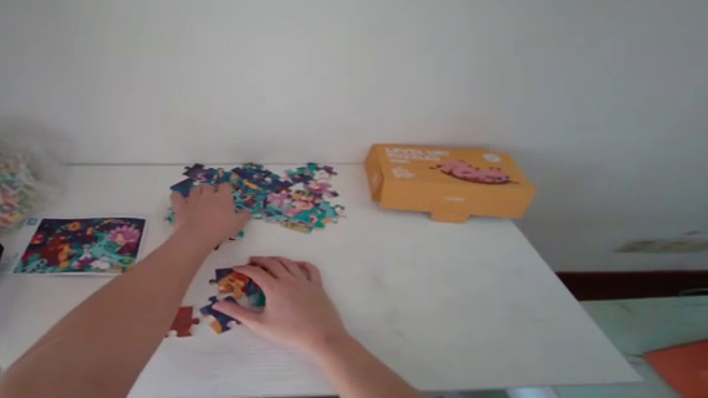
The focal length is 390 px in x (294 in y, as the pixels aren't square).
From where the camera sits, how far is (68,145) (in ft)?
2.046

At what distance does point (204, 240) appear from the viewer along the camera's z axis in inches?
17.27

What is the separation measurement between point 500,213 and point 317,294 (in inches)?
14.19

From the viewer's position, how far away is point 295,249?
1.817 feet

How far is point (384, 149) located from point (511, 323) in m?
0.366

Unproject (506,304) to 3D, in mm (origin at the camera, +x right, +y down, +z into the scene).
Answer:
(178, 175, 569)

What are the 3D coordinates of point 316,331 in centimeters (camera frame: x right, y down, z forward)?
(-4.1, 18.3, 41.6)

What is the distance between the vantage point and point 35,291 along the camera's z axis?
0.386 meters

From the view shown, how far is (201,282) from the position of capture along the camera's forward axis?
471 millimetres

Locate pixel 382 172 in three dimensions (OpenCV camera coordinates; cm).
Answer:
(3.9, -5.6, 65.0)

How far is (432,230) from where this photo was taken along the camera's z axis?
65.0cm

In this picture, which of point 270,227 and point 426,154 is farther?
point 426,154

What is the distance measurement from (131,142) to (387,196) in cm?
49.1

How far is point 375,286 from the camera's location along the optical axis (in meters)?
0.545

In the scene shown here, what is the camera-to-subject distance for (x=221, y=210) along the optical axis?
49.3cm

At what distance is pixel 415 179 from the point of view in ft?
2.138

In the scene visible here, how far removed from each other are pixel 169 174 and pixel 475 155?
0.516m

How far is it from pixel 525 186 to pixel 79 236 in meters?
0.676

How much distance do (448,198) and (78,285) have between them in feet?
1.819
